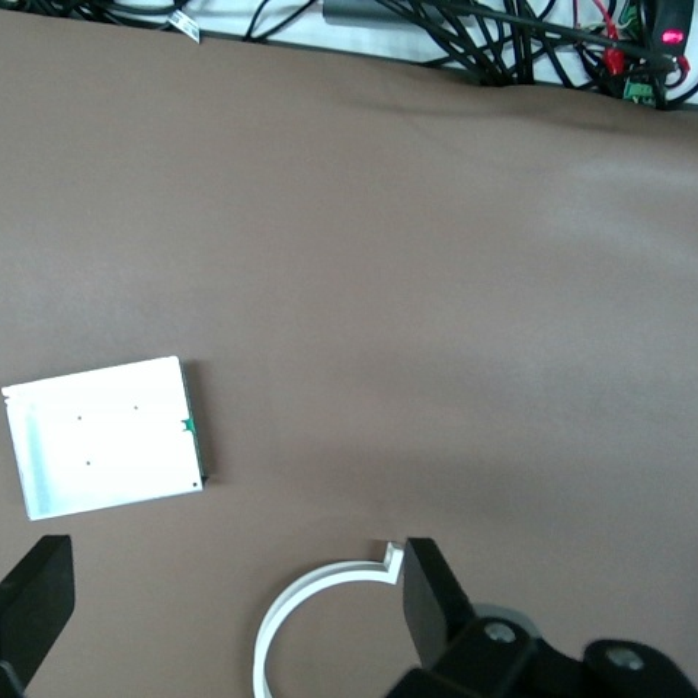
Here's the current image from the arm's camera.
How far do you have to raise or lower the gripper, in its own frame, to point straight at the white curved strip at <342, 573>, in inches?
down: 4.8 in

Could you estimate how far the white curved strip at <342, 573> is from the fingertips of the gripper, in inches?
approx 11.0 in

